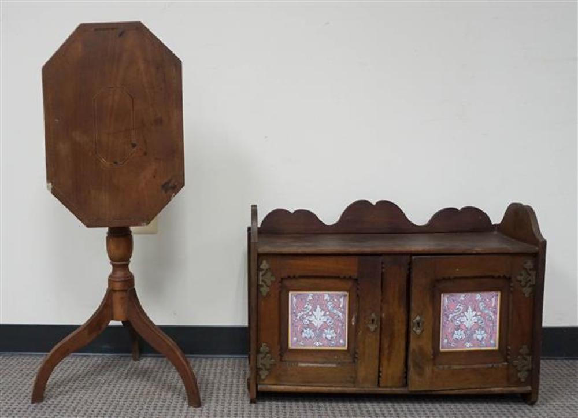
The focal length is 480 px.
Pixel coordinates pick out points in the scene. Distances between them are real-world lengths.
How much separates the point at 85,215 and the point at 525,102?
1724mm

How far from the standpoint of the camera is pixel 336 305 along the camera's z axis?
1642 millimetres

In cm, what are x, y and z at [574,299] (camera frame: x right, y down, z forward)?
(120, 38, 202)

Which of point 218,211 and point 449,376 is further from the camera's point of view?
point 218,211

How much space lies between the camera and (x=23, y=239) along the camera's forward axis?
6.66ft

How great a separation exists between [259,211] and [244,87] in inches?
19.9

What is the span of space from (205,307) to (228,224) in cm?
37

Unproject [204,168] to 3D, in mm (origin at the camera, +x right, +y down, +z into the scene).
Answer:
(-350, -167, 1984)

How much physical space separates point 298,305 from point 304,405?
363 mm

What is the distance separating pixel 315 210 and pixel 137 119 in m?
0.80

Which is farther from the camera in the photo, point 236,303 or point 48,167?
point 236,303

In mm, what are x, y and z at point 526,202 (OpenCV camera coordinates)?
(982, -26, 1981)

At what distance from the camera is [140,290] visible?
6.68ft

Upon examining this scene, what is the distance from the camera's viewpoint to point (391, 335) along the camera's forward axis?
1631 millimetres

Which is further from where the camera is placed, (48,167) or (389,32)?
(389,32)

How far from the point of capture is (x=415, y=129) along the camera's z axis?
77.2 inches

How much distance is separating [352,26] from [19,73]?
136cm

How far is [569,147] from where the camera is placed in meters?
1.96

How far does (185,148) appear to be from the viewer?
1.97m

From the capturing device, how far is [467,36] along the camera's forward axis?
1923mm

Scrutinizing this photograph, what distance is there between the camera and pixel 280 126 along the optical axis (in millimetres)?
1961
